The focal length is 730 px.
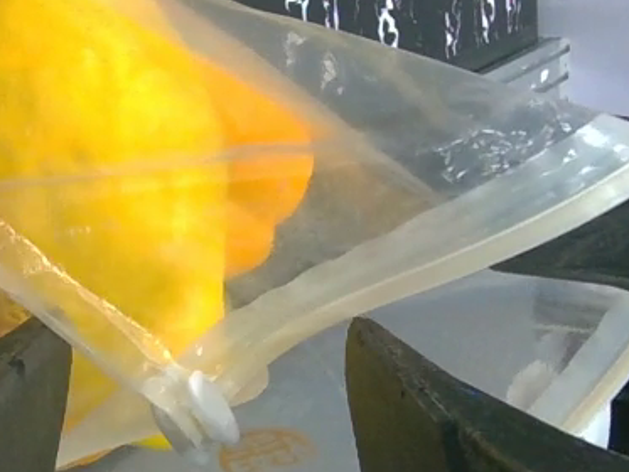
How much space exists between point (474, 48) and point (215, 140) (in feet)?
1.83

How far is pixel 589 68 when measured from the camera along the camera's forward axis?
0.82 metres

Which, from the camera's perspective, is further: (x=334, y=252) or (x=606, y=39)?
(x=606, y=39)

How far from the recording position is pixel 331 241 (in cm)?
14.5

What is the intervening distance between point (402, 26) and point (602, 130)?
17.34 inches

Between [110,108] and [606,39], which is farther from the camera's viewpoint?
[606,39]

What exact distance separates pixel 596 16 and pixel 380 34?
0.36 m

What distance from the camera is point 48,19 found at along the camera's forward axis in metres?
0.15

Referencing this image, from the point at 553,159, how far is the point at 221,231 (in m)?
0.07

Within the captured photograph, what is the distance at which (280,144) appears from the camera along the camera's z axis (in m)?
0.15

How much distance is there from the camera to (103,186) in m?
0.15

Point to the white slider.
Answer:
(198, 407)

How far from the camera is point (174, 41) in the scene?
6.10 inches

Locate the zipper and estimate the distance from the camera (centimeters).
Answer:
[459, 238], 14.4 centimeters

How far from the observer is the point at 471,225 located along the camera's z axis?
0.473 ft

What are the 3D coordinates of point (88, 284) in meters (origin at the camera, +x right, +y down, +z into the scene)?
(-0.047, 0.010, 0.145)

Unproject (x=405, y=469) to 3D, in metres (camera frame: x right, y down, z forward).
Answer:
(0.012, 0.031, 0.100)

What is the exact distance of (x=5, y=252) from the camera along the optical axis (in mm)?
147

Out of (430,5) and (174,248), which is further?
(430,5)

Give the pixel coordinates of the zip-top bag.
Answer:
(393, 171)
